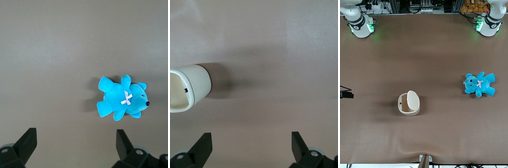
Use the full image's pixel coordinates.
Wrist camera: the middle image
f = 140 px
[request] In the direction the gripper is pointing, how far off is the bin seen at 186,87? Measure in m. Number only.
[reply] 0.229
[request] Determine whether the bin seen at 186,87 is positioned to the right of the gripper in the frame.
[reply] no
